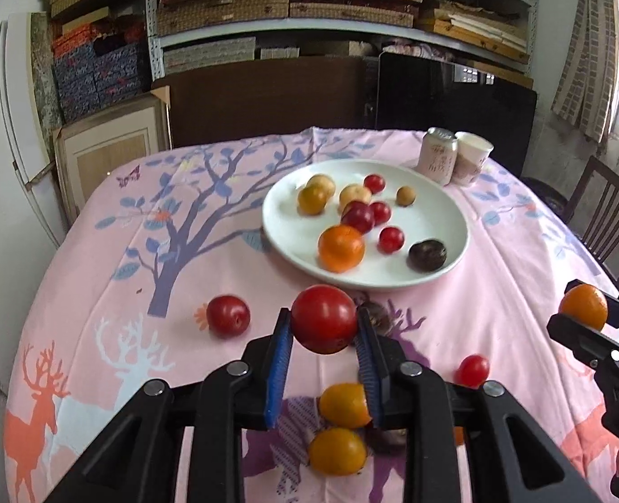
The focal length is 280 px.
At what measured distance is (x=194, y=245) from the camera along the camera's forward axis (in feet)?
1.059

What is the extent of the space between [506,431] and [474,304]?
24.9cm

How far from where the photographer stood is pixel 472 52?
910mm

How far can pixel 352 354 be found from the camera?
223 millimetres

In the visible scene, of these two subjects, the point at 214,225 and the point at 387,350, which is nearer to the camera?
the point at 387,350

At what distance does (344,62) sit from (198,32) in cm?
60.7

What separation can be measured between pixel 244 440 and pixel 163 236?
0.274 meters

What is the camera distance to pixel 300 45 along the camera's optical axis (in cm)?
98.8

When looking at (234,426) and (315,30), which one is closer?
(234,426)

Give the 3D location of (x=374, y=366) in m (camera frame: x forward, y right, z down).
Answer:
(0.082, 0.021, 0.037)

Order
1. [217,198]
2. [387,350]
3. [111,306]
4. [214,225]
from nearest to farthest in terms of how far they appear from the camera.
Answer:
[387,350] < [111,306] < [214,225] < [217,198]

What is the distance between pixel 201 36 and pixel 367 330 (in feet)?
3.886

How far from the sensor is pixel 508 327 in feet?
0.751

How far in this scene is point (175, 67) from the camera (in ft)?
2.810

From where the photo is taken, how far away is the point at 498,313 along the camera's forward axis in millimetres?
245

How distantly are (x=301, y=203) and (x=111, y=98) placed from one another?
122.9 cm

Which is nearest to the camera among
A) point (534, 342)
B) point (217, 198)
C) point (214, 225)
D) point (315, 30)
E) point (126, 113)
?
point (534, 342)

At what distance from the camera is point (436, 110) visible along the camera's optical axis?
3.245ft

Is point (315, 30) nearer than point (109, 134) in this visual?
No

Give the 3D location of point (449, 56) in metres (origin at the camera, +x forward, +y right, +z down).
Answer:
(1.002, 0.694, -0.991)

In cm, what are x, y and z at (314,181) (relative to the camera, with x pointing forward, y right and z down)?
(36.3, 0.6, -9.4)

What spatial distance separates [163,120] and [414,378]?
1.171m

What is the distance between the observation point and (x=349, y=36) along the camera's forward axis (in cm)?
96.3
